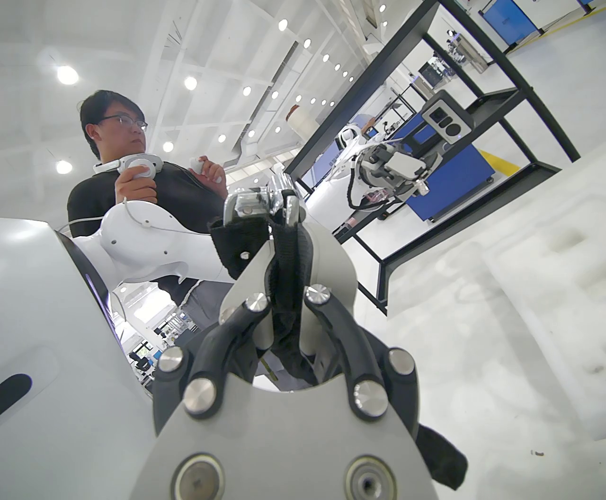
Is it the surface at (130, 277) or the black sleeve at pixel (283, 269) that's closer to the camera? black sleeve at pixel (283, 269)
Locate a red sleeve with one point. Not in frame.
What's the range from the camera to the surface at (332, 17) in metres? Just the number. 4.37
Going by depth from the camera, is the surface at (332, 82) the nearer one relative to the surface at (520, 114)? No.
